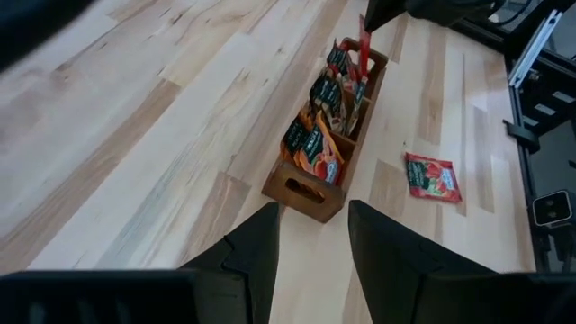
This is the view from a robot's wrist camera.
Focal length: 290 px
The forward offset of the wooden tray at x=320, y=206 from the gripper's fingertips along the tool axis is 16.9cm.
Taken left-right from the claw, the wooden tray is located 2.1cm right.
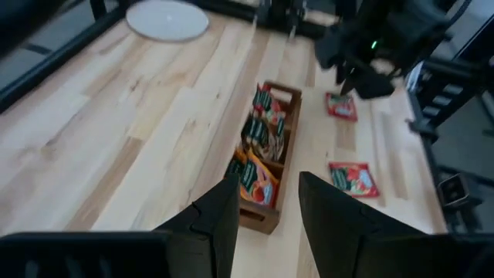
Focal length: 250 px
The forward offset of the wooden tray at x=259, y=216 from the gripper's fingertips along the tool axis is 17.1cm.
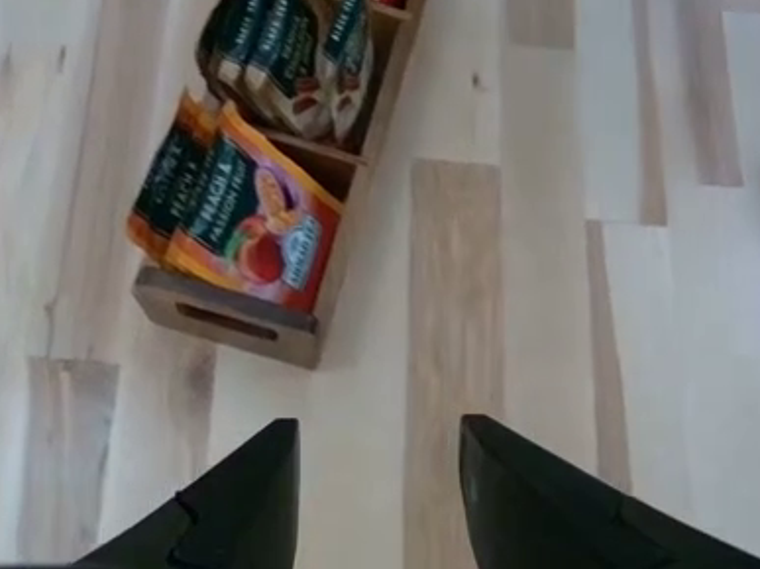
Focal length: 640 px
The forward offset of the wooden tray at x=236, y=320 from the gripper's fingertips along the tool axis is 15.2cm.
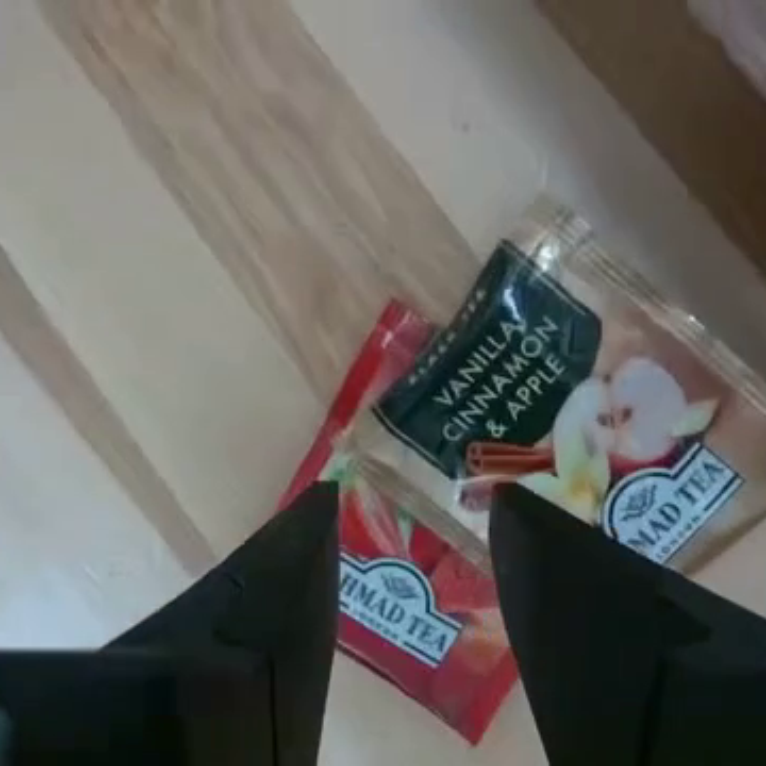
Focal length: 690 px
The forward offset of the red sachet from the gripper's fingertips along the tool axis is 2.8cm.
